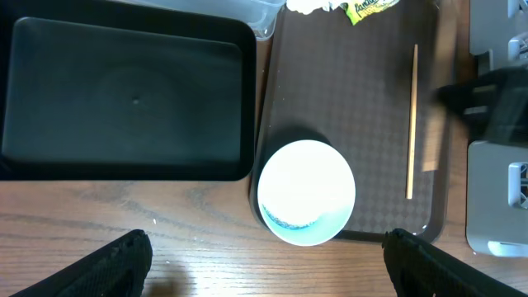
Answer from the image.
(1) How much should the claw move across and up or down to aim at the black tub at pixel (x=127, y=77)?
A. 6.3 inches to the right, 0.4 inches up
B. 6.3 inches to the left, 0.4 inches up
Solution: B.
(2) State the distance between the gripper fingertips and the white bowl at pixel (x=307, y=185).
A. 2.6 inches
B. 6.4 inches
C. 10.0 inches
D. 4.1 inches
Solution: C.
(3) Would the black tub remain out ahead of the end effector after it moves 7.3 inches forward?
A. Yes
B. No
Solution: A.
